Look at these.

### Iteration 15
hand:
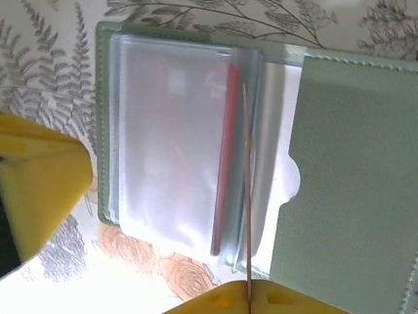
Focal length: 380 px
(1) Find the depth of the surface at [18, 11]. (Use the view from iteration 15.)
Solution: 21.8 cm

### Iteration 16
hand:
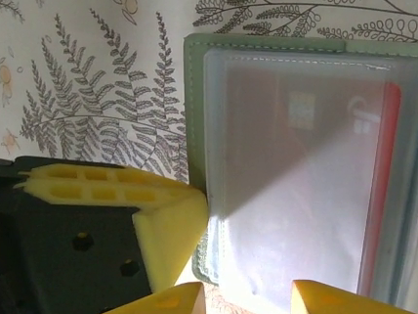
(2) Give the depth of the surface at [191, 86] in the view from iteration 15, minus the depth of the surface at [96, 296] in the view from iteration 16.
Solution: 3.6 cm
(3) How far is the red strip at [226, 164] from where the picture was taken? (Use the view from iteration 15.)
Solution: 15.8 cm
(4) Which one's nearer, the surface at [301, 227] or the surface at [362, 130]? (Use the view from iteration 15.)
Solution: The surface at [362, 130]
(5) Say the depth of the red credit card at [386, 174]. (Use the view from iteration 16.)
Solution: 10.1 cm
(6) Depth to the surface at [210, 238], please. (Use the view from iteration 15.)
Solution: 17.0 cm
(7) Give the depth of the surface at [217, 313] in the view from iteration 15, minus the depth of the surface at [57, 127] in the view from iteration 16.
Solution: -15.1 cm
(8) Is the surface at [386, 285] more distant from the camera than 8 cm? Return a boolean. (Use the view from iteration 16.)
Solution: True
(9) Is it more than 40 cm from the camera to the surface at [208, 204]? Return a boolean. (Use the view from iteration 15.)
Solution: False
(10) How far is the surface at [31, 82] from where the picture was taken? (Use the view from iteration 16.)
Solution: 23.0 cm
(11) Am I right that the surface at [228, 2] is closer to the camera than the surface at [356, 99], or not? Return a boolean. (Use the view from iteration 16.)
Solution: False
